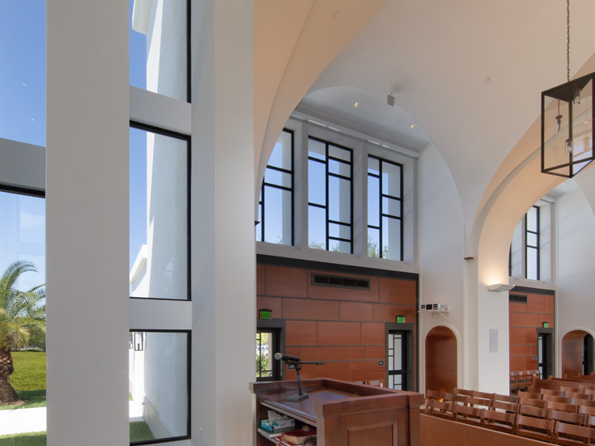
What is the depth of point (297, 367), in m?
3.344
